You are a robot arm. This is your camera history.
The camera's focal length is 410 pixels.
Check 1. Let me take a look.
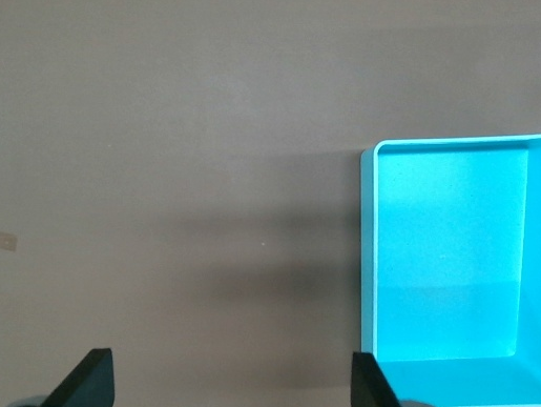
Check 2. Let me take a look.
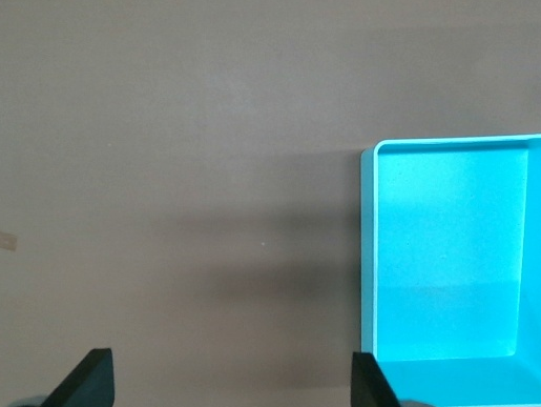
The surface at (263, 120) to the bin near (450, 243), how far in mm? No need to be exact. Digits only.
302
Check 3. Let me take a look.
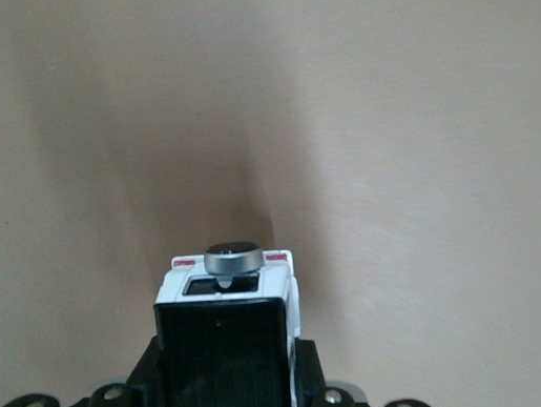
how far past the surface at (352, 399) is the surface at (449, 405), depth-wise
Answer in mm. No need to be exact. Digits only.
90
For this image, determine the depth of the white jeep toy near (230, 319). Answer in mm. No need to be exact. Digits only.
135
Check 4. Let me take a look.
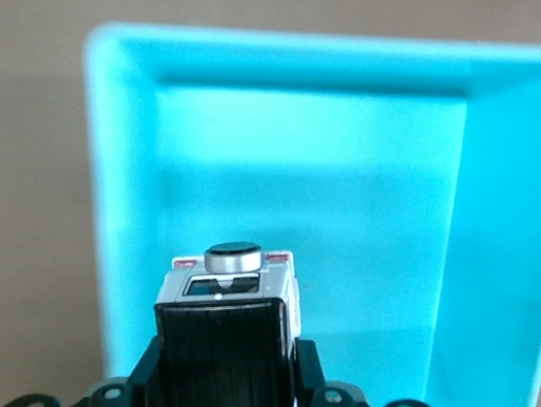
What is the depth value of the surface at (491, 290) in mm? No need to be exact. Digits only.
264
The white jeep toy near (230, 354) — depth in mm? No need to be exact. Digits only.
134
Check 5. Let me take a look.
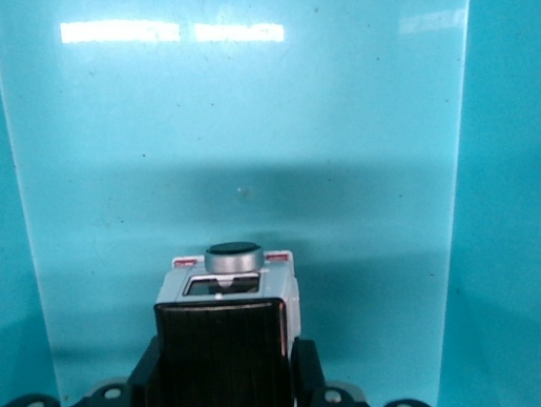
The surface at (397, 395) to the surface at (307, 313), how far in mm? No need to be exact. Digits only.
81
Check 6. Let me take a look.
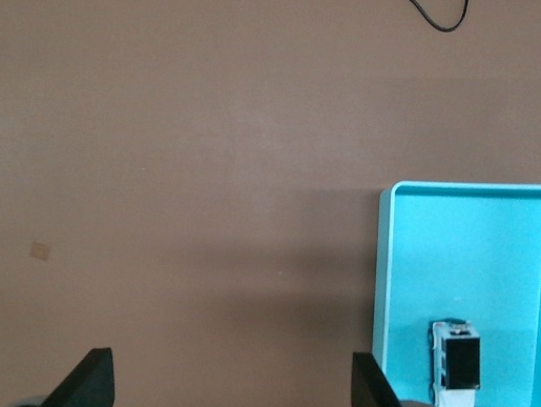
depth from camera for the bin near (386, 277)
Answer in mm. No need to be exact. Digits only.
482
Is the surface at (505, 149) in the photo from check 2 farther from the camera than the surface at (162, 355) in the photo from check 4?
yes
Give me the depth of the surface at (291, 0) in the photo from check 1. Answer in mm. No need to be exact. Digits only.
512
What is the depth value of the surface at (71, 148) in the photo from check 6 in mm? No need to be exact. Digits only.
575
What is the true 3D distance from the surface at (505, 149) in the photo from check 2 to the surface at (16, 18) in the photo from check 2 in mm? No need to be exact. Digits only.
651
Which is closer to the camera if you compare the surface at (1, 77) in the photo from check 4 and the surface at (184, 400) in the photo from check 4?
surface at (184, 400) in the photo from check 4
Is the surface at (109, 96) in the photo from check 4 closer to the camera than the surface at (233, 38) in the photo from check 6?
yes
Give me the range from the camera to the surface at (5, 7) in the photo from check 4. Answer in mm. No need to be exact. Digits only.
256
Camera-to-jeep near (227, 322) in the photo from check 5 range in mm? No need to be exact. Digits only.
132
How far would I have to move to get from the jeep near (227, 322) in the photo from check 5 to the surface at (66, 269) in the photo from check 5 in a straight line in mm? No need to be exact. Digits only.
116
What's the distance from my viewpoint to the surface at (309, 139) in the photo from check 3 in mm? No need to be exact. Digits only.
196
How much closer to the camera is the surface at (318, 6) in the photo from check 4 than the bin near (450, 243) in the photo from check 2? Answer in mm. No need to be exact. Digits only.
277
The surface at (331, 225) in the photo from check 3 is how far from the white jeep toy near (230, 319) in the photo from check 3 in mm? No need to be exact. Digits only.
82
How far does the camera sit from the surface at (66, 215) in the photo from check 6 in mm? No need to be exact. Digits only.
580
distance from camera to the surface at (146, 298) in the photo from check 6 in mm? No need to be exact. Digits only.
580
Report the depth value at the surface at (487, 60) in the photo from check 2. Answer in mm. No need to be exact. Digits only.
524
